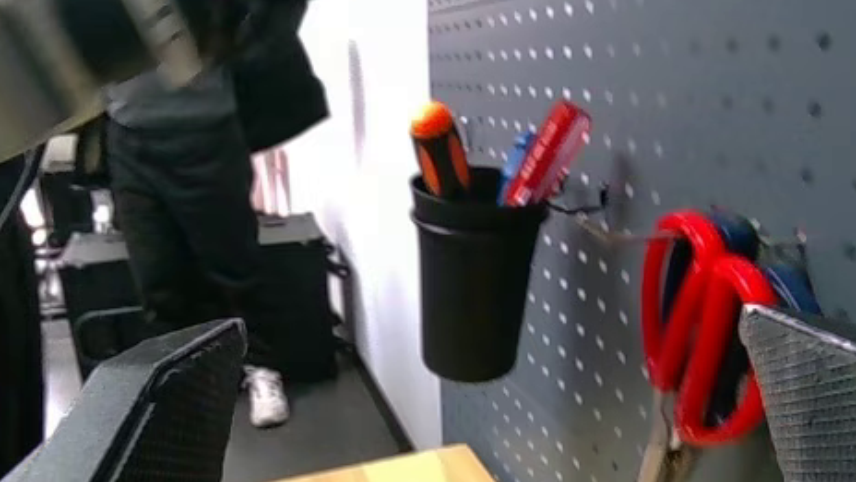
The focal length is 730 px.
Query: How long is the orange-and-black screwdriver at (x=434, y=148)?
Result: 5.3 cm
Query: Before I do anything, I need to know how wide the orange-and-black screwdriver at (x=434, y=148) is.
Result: 2.6 cm
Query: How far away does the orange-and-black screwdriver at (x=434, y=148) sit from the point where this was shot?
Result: 38.2 cm
